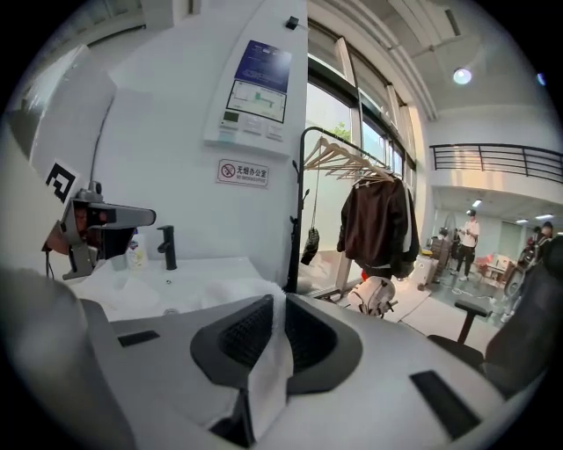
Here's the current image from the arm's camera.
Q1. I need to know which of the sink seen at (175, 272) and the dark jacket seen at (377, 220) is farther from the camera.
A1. I think the dark jacket.

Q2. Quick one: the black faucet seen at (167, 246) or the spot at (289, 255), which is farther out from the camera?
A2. I think the spot at (289, 255).

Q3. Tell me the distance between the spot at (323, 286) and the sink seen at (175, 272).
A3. I get 1477 mm.

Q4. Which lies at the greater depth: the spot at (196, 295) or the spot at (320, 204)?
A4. I'd go with the spot at (320, 204).

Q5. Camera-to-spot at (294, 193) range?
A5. Close to 726 mm.

